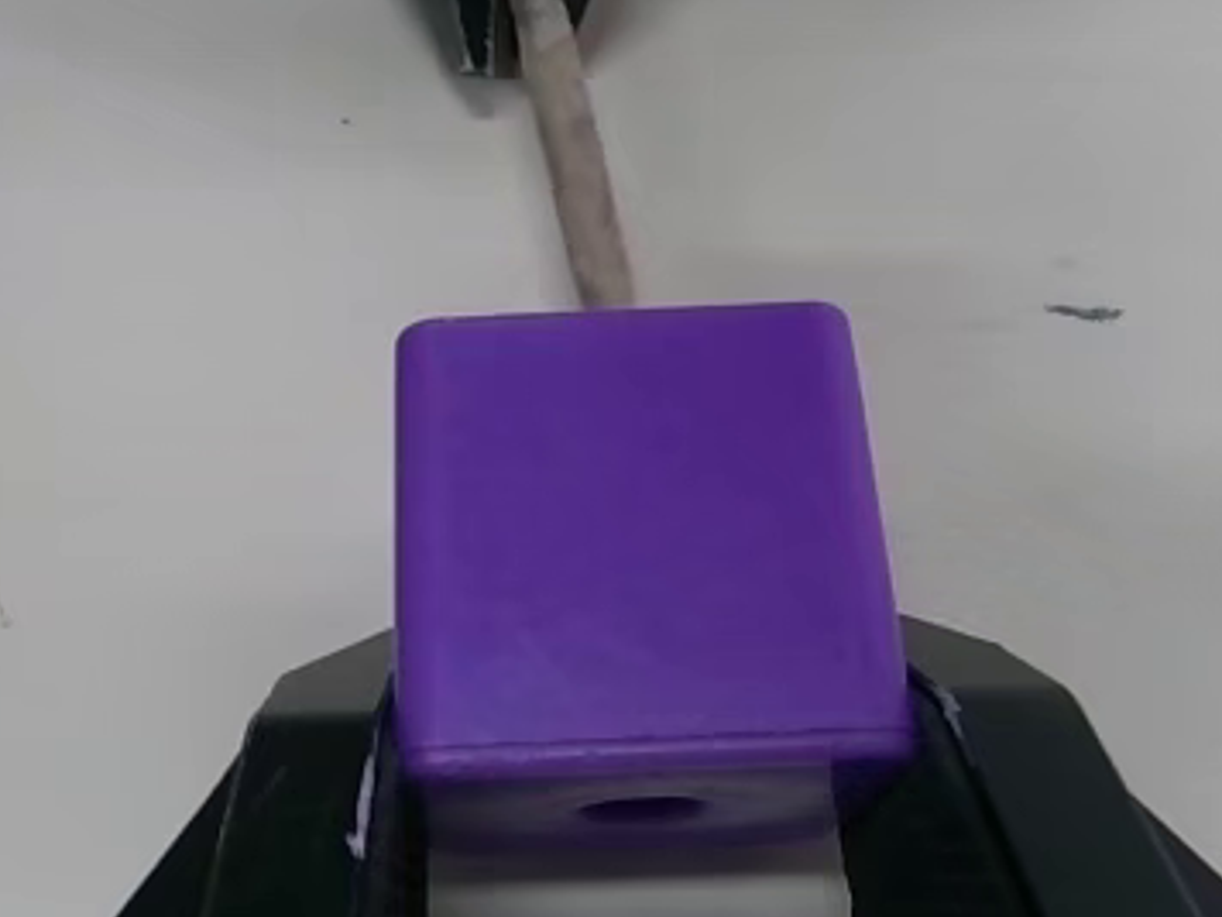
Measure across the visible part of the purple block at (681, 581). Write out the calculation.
True size ≈ 2.8 cm
Edges: (396, 597), (890, 570)
Size in pixels = sqrt((890 - 396)^2 + (597 - 570)^2) = 495 px
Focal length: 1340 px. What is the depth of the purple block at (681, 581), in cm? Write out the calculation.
Depth = focal length * true size / size in pixels = 1340 * 2.8 / 495 = 7.6 cm
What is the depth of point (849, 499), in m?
0.08
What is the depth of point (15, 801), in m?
0.10
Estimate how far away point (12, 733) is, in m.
0.10
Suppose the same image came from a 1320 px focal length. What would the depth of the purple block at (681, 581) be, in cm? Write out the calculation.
Depth = focal length * true size / size in pixels = 1320 * 2.8 / 495 = 7.5 cm
